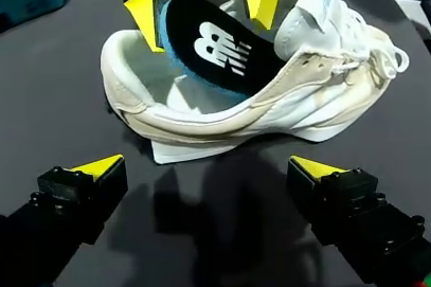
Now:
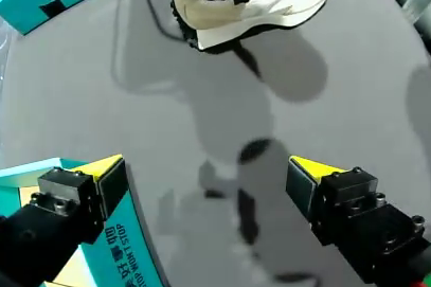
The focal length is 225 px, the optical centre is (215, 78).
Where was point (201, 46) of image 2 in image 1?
[157, 157]
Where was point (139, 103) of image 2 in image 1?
hidden
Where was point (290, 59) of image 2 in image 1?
hidden
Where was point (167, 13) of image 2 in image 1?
hidden
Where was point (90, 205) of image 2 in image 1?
on the gripper
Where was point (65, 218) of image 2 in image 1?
on the gripper
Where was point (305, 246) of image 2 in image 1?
out of view
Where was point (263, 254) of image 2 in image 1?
out of view
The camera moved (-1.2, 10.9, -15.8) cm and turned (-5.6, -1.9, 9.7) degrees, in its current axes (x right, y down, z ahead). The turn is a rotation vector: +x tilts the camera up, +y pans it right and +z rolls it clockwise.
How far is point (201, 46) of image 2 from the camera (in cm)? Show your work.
Same point in image 1: (157, 157)
Lens distortion: too large to triangulate
Depth by eye ≈ 34.9 cm
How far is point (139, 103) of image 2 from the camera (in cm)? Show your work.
Same point in image 1: hidden, so can't triangulate
Depth by eye ≈ 33.7 cm
